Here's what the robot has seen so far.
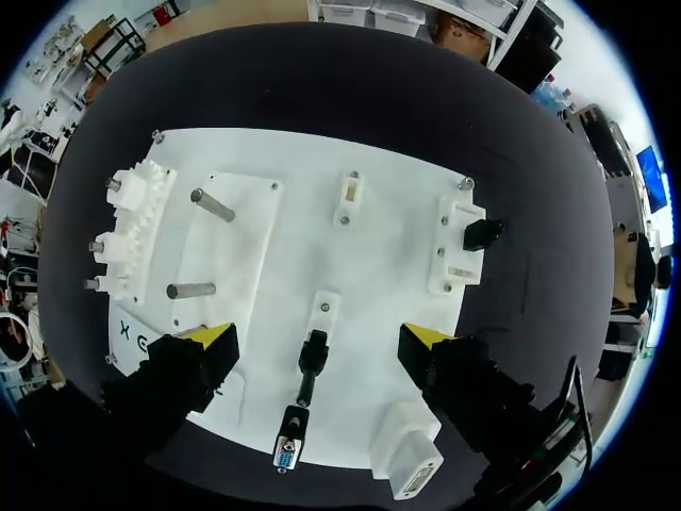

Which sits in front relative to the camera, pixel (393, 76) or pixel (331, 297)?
Pixel (331, 297)

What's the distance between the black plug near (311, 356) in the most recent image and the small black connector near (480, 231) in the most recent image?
0.107 m

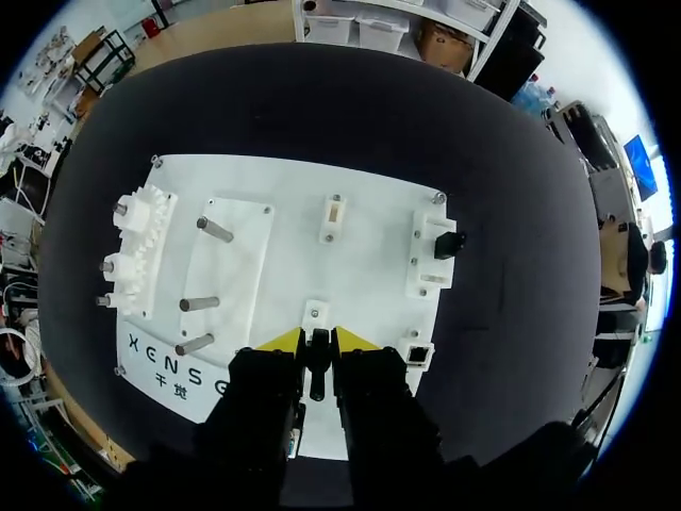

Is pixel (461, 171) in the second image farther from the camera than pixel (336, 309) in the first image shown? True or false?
True

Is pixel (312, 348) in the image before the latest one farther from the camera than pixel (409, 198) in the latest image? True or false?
False

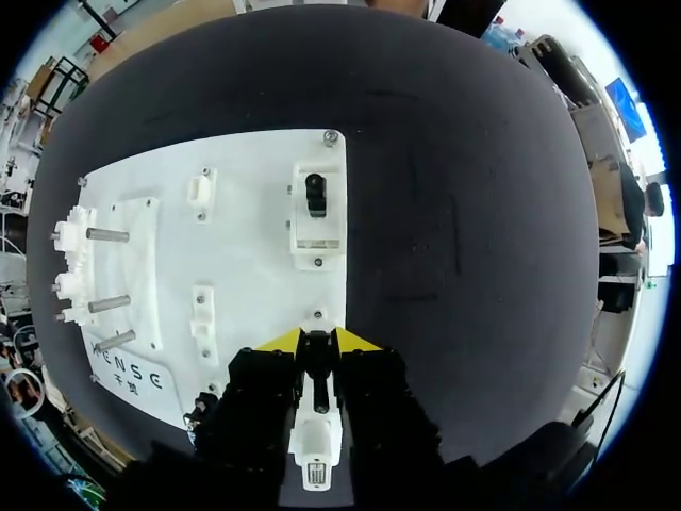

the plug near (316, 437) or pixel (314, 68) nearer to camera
The plug near (316, 437)

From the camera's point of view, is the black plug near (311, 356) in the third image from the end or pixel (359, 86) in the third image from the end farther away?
Pixel (359, 86) in the third image from the end

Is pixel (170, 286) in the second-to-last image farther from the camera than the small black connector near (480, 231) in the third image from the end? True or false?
True

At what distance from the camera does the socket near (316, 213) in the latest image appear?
0.109 m

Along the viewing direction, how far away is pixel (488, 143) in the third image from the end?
0.159 m

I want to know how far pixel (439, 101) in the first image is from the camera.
0.164 m

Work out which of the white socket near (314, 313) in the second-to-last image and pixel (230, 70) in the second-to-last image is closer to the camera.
The white socket near (314, 313) in the second-to-last image

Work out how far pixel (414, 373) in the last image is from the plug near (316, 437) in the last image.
0.090 m

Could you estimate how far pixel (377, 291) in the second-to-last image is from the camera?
0.160 m

